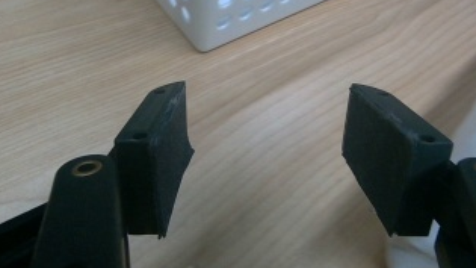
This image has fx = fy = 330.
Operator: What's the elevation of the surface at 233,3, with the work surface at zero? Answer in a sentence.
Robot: The surface at 233,3 is 3 cm above the work surface.
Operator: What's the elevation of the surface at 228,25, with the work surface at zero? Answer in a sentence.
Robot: Measured up from the work surface, the surface at 228,25 is at 2 cm.
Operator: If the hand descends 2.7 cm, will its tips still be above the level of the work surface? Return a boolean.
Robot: true
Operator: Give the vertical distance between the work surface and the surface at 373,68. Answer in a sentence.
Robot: The surface at 373,68 is 0 cm above the work surface.
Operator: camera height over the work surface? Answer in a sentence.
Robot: The lens's height over the work surface is 15 cm.
